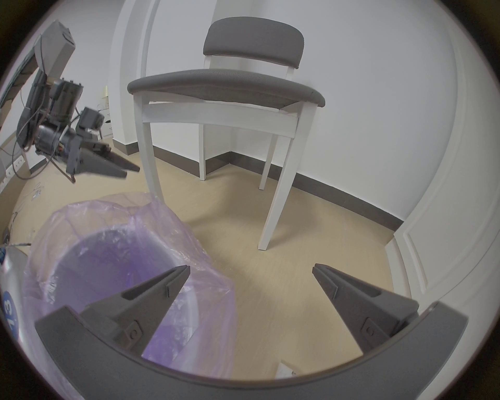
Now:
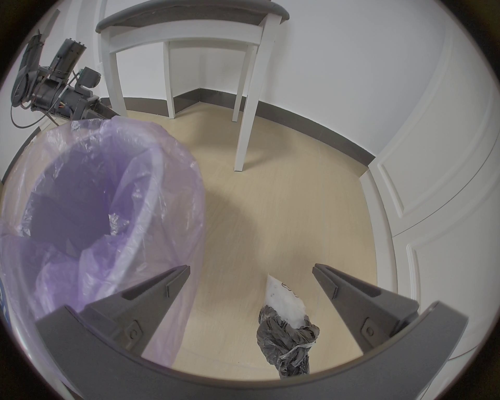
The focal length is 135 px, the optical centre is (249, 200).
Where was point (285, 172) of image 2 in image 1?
[309, 250]
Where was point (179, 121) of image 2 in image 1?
[208, 184]
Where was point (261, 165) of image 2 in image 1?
[286, 243]
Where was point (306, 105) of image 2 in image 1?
[331, 173]
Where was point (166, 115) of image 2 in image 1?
[197, 175]
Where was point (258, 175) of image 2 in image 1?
[281, 255]
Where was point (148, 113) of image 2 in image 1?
[181, 169]
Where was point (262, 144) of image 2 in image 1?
[288, 217]
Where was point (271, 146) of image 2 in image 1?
[296, 219]
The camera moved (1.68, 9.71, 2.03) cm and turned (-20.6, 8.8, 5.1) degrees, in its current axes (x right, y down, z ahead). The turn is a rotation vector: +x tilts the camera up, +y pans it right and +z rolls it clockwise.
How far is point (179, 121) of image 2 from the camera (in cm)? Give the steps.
In image 1: (208, 184)
Lens distortion: too large to triangulate
Estimated depth ≈ 56.3 cm
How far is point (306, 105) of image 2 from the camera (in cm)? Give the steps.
In image 1: (331, 173)
Lens distortion: too large to triangulate
Estimated depth ≈ 60.6 cm
